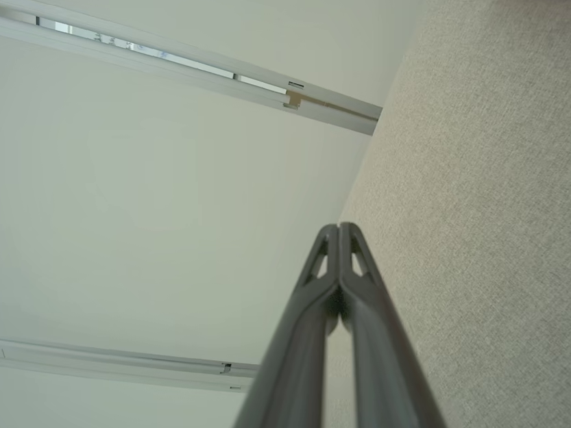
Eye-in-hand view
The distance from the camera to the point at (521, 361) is 18.3 centimeters.
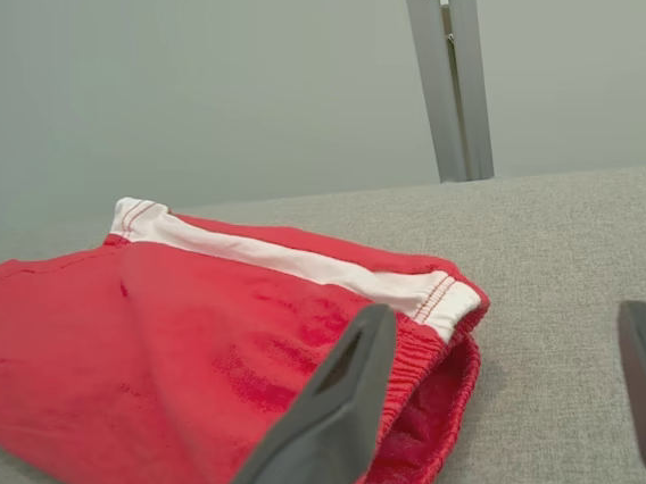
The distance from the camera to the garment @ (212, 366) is 21.4 centimeters.
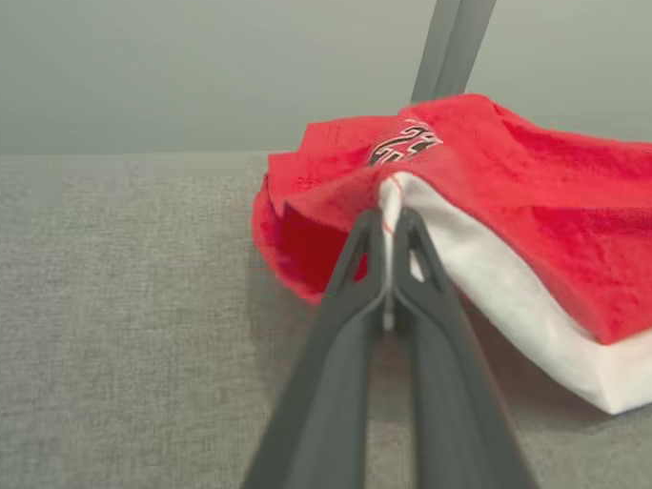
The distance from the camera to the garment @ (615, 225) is 18.7 centimeters.
